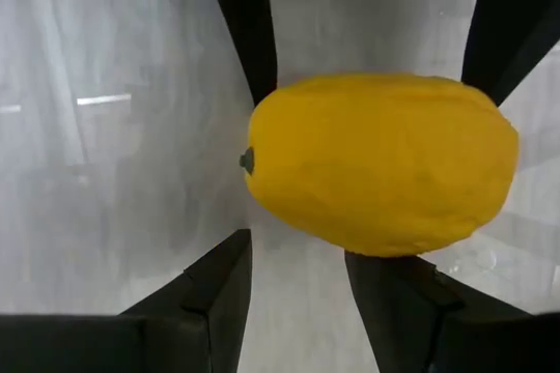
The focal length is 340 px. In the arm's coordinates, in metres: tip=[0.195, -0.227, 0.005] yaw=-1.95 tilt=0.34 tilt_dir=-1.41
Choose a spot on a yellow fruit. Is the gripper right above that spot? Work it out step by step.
Yellow fruit: at (384, 150)
Where the gripper would land: (287, 239)
Gap right in the image: about 0.002 m
Gap up in the image: about 0.034 m
Image right, in the arm's axes = (cos(yaw), sin(yaw)) = (cos(-1.95), sin(-1.95)) = (-0.370, -0.929)
Image up, in the arm's axes = (-sin(yaw), cos(yaw)) = (0.929, -0.370)
Move = gap right * image right + gap up * image up = 0.002 * (-0.370, -0.929) + 0.034 * (0.929, -0.370) = (0.031, -0.014) m
Target = tip + move = (0.195, -0.227) + (0.031, -0.014) = (0.226, -0.241) m
Length of the move = sqrt(0.031^2 + (-0.014)^2) = 0.034 m
Lined up (within 0.02 m)? 0.034 >= 0.02, so no
